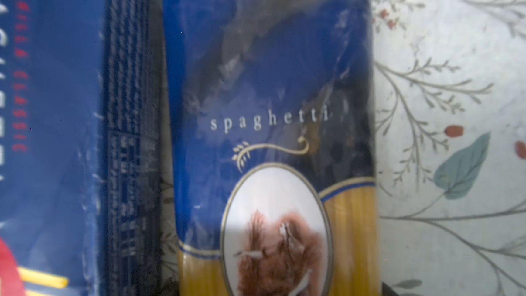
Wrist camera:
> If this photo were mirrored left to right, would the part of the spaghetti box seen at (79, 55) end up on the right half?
yes
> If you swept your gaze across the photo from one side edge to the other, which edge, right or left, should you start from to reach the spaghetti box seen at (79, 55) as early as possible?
left
